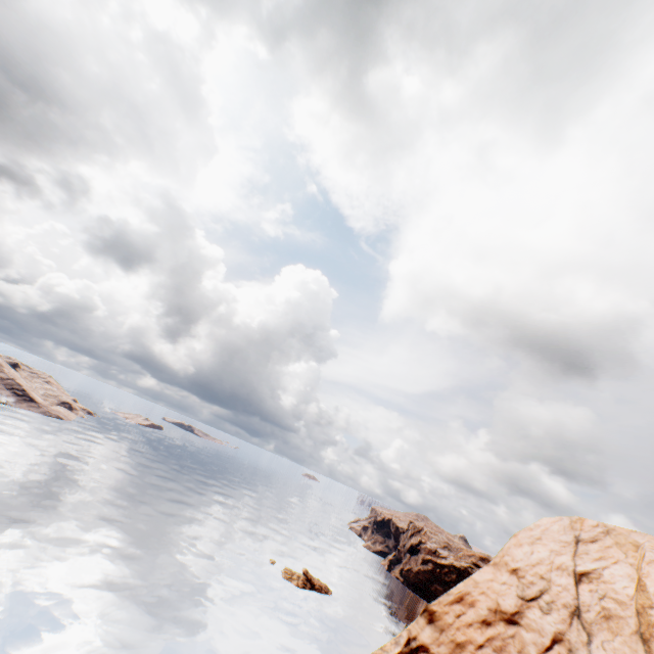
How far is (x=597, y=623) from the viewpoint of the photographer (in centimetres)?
2894

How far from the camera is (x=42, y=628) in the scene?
1155 inches

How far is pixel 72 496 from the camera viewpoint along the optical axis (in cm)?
5834

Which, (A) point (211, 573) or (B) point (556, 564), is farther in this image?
(A) point (211, 573)

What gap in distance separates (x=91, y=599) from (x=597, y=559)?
53746mm

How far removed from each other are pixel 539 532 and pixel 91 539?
2403 inches

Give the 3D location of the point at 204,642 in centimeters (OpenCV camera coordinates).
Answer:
(-1349, 3483, 3612)

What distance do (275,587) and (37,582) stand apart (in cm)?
3561

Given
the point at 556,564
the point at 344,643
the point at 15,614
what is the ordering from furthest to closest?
1. the point at 344,643
2. the point at 556,564
3. the point at 15,614

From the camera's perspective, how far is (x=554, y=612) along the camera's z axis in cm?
3247

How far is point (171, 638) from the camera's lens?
34.7 metres

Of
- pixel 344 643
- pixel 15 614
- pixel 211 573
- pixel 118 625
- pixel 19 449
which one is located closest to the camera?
pixel 15 614

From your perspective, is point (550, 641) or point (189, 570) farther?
point (189, 570)

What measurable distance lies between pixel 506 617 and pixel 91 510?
63281mm

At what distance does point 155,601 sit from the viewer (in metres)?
39.6

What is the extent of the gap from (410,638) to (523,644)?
13.4m

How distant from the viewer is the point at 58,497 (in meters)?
55.8

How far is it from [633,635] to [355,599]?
53457mm

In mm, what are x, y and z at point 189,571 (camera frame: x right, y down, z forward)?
(-20819, 37071, 49531)

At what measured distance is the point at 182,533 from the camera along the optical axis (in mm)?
62000

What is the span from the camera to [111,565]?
4294 centimetres

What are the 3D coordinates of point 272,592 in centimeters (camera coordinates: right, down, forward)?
(-905, 4389, 5412)

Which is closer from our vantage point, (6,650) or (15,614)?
(6,650)
